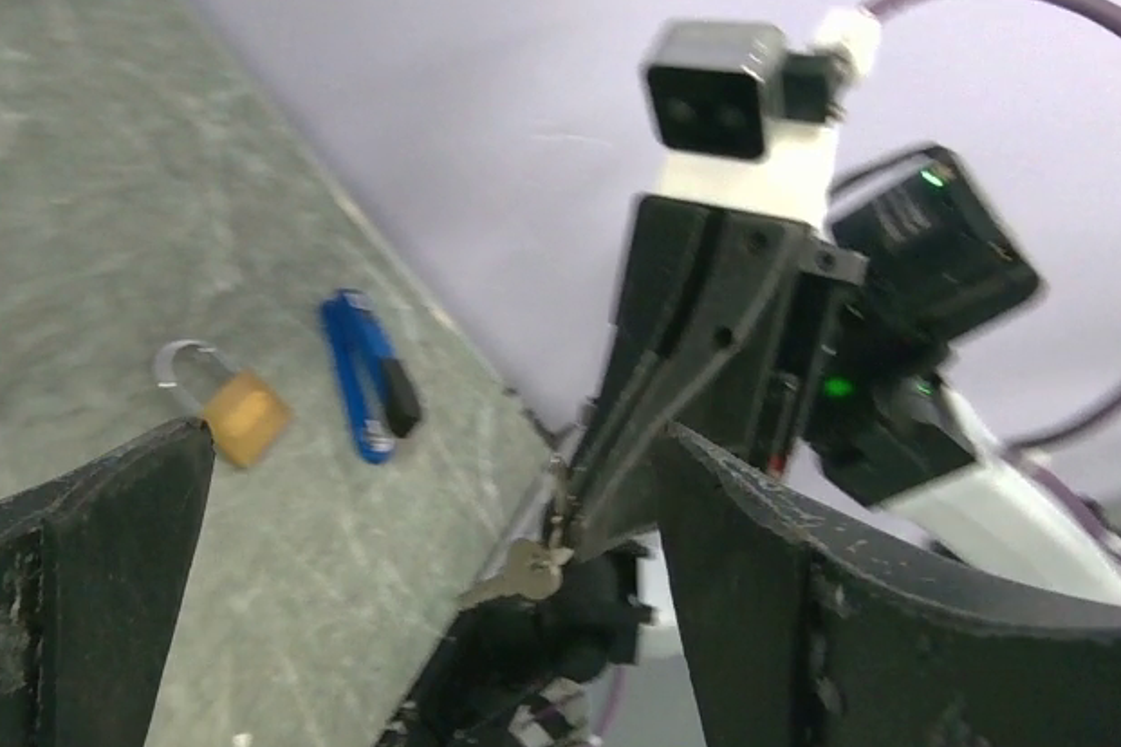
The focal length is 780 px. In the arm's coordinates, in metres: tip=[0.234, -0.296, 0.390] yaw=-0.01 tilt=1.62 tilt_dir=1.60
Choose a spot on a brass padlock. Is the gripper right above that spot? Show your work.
Brass padlock: pixel (248, 414)
Going straight down, the gripper lands: below the picture
Gap right in the picture: about 0.088 m
Gap up in the picture: about 0.254 m
Picture right, in the arm's axes = (cos(yaw), sin(yaw)) = (cos(-0.01), sin(-0.01)) = (1.000, -0.010)
Picture up, in the arm's axes = (-sin(yaw), cos(yaw)) = (0.010, 1.000)
Move = gap right * picture right + gap up * picture up = 0.088 * (1.000, -0.010) + 0.254 * (0.010, 1.000) = (0.091, 0.253) m
Target = tip + move = (0.234, -0.296) + (0.091, 0.253) = (0.325, -0.043) m
Length of the move = sqrt(0.091^2 + 0.253^2) = 0.269 m
Lined up (within 0.02 m)? 0.269 >= 0.02, so no
